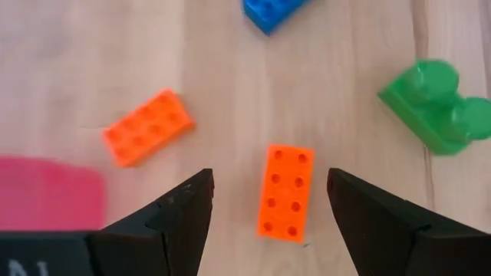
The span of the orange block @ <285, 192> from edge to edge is 3.2 cm.
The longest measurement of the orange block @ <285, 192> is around 6.3 cm.
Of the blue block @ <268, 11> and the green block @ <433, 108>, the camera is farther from the blue block.
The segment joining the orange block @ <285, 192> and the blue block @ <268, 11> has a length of 13.4 cm.
